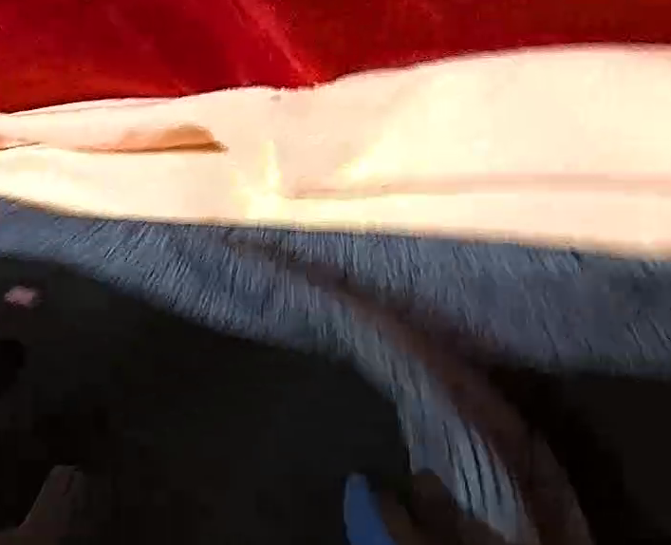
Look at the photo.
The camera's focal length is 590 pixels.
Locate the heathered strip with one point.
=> (515, 293)
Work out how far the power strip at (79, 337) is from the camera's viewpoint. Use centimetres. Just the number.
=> not in view
